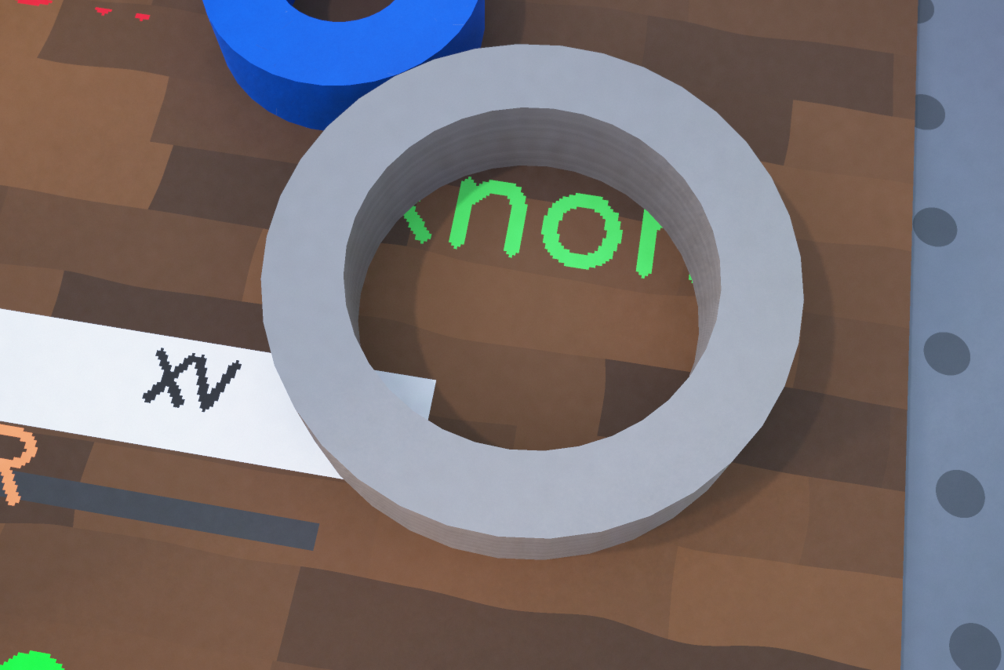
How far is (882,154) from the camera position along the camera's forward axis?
0.245 m

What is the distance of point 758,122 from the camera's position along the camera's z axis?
248 mm

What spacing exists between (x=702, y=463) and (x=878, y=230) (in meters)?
0.083

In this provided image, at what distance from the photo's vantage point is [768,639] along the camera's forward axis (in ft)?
0.669

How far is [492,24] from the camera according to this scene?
0.258 meters

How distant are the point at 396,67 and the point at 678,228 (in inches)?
2.87

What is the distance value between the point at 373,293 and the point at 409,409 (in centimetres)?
4.3

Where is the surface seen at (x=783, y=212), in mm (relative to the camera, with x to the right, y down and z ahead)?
(58, -25, 212)

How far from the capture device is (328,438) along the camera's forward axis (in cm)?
19.3

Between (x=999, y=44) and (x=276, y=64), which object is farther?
(x=999, y=44)

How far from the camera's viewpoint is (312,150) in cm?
21.6

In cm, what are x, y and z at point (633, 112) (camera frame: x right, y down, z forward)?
(2.8, -4.8, 22.0)

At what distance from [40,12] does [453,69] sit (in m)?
0.113

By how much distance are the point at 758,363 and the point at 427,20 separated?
0.108 meters

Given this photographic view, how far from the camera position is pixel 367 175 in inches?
8.44

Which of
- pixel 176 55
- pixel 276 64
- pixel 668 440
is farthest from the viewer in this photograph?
pixel 176 55

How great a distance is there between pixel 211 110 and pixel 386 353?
77mm

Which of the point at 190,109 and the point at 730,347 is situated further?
the point at 190,109

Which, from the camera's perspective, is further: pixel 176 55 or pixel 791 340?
pixel 176 55

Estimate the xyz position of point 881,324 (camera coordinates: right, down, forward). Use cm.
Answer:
(8.5, -0.2, 22.9)

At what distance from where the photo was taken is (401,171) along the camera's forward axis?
222 mm

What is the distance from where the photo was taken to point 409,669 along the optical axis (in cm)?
20.1

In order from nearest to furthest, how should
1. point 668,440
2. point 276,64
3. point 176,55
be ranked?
point 668,440, point 276,64, point 176,55
